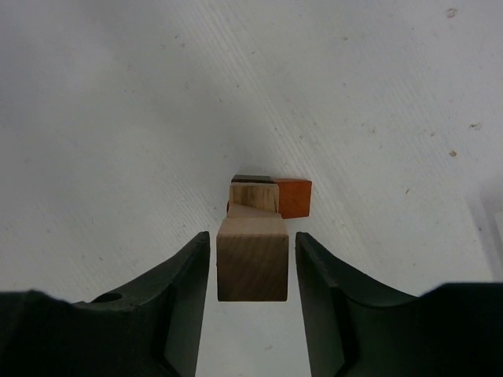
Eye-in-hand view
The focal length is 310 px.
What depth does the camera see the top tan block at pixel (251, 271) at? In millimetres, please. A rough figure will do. 129 mm
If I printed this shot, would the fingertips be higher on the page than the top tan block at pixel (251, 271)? yes
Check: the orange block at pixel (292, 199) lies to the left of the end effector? no
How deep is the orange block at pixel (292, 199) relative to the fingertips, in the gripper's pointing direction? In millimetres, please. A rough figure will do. 69 mm
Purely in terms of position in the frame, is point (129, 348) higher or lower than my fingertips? lower
